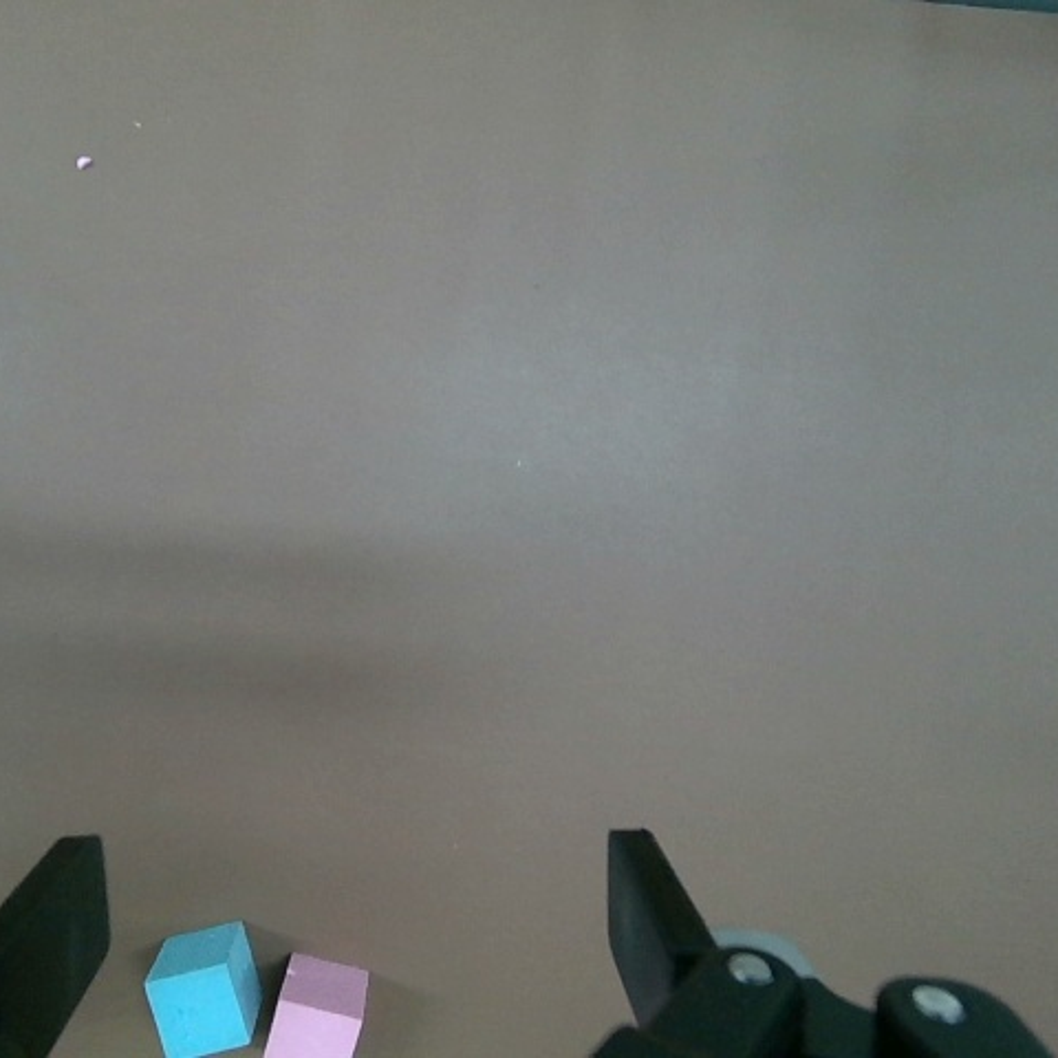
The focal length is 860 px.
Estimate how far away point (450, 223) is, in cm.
59.0
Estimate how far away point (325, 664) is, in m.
0.62
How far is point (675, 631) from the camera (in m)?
0.61
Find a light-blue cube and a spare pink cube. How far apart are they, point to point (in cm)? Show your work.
Light-blue cube: pixel (201, 986), depth ≈ 57.8 cm
Spare pink cube: pixel (322, 1008), depth ≈ 58.5 cm
Gap across the image ≈ 8.4 cm
Depth gap = 58.5 - 57.8 = 0.7 cm
Straight-line distance = sqrt(gap across the image^2 + depth gap^2) = sqrt(8.4^2 + 0.7^2) = 8.4 cm
